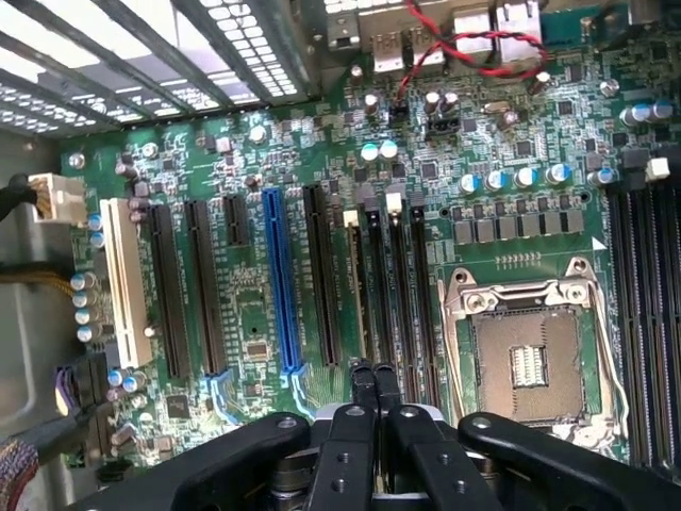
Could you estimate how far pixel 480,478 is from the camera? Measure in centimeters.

about 7.7 cm

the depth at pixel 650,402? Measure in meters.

about 0.197 m

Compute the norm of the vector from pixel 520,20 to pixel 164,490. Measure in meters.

about 0.199 m

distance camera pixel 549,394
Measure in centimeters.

about 20.2 cm

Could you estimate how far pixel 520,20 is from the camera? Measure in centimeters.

about 17.0 cm

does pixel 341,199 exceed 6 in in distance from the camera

yes

